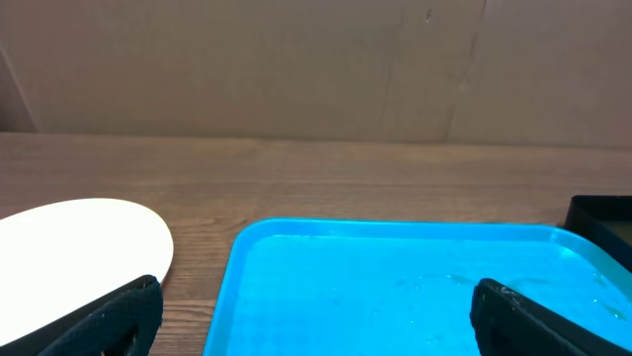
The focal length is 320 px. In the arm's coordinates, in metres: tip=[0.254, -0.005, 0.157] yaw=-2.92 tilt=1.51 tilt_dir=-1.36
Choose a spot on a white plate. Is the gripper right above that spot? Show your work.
White plate: at (82, 245)
Going straight down, the gripper lands: below the picture
Error right in the picture ≈ -0.229 m
Error up in the picture ≈ 0.184 m
Picture right, in the arm's axes = (cos(yaw), sin(yaw)) = (cos(-2.92), sin(-2.92)) = (-0.976, -0.220)
Picture up, in the arm's axes = (-sin(yaw), cos(yaw)) = (0.220, -0.976)
Move = error right * picture right + error up * picture up = -0.229 * (-0.976, -0.220) + 0.184 * (0.220, -0.976) = (0.264, -0.129) m
New position = tip + move = (0.254, -0.005) + (0.264, -0.129) = (0.518, -0.134) m
Distance to move = sqrt(0.264^2 + (-0.129)^2) = 0.294 m
Lined up (within 0.02 m)? 0.294 >= 0.02, so no
